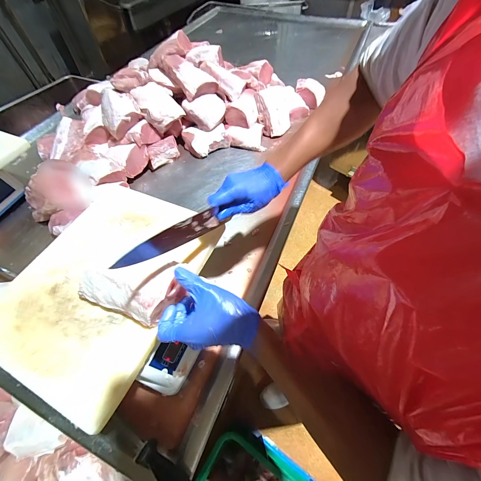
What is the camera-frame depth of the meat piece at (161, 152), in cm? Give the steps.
Edges: (148, 158), (177, 145)
Physical span across the line of sight ≈ 11.2 cm
Span in pixels = √((177 - 148)² + (158 - 145)²) = 32 px
Focal length ≈ 240 px
Distance = focal length × physical span / span in pixels = 240 × 11.2 / 32 = 84.0 cm
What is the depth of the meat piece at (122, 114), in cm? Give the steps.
Edges: (102, 90), (136, 124)
Physical span across the line of sight ≈ 15.5 cm
Span in pixels = √((136 - 102)² + (124 - 90)²) = 48 px
Distance = focal length × physical span / span in pixels = 240 × 15.5 / 48 = 77.5 cm
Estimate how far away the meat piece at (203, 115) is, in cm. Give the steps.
Edges: (181, 106), (226, 106)
Physical span across the line of sight ≈ 16.3 cm
Span in pixels = 226 - 181 = 45 px
Distance = focal length × physical span / span in pixels = 240 × 16.3 / 45 = 86.9 cm
